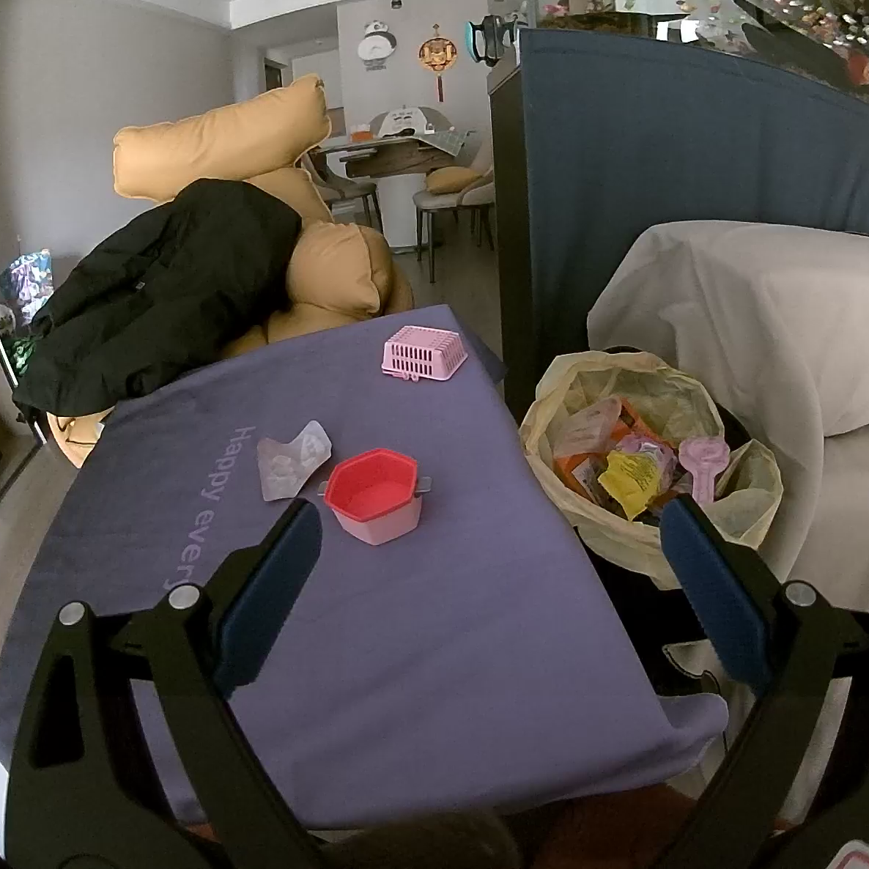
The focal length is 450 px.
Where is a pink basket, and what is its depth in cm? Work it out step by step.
Position in the image: (418, 351)
Opposite edges: (385, 349), (464, 360)
Size in the image = sqrt((464 - 385)**2 + (360 - 349)**2) = 80 px
True size ~ 8.7 cm
Depth = focal length * true size / size in the image = 450 * 8.7 / 80 = 48.9 cm
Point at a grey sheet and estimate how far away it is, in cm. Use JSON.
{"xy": [454, 665], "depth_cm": 21.5}
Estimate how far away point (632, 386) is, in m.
0.47
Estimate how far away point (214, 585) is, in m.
0.07
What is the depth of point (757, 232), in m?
0.45
